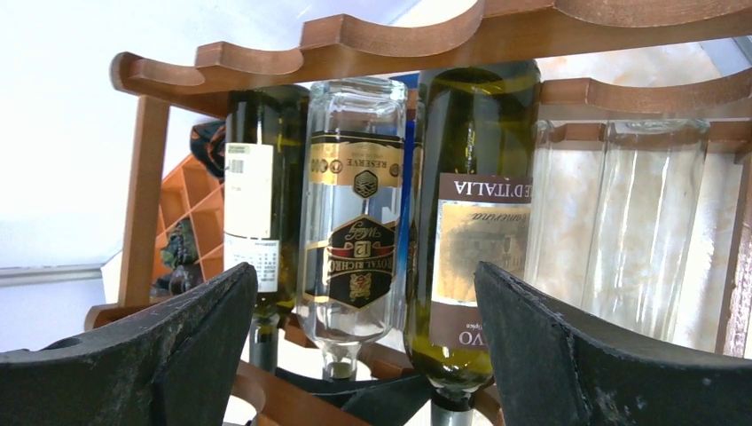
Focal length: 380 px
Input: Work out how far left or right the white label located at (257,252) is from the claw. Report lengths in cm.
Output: Left: 9.6 centimetres.
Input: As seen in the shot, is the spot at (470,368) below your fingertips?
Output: Yes.
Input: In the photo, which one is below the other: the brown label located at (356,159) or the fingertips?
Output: The fingertips.
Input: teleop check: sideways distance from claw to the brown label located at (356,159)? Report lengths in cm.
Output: Left: 1.0 centimetres.
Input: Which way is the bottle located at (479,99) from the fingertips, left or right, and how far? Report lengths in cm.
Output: Right: 5.9 centimetres.
